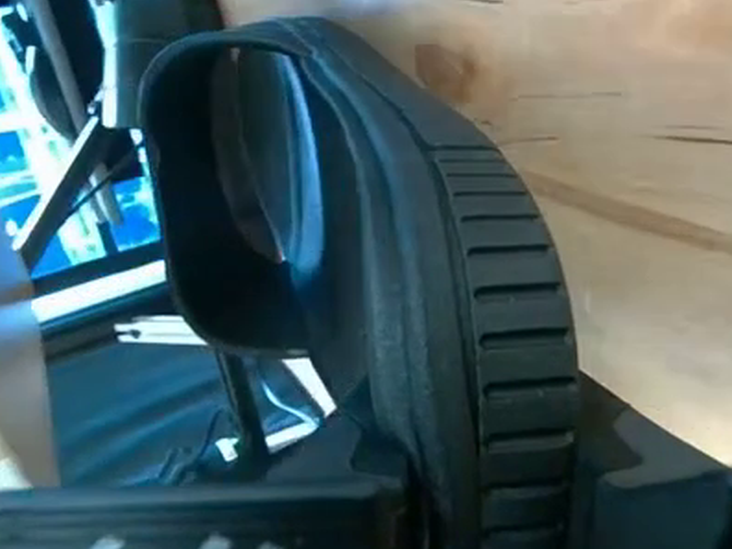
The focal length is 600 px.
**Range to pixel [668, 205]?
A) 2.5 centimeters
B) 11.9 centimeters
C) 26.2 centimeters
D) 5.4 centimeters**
B

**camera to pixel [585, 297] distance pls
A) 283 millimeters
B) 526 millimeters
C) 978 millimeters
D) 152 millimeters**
D

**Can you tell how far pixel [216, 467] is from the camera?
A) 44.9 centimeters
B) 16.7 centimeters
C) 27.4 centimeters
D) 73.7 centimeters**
D

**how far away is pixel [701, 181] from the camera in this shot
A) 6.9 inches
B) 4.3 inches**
B

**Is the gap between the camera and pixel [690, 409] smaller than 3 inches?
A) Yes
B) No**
B

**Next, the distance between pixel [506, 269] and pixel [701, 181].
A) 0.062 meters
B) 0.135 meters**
A

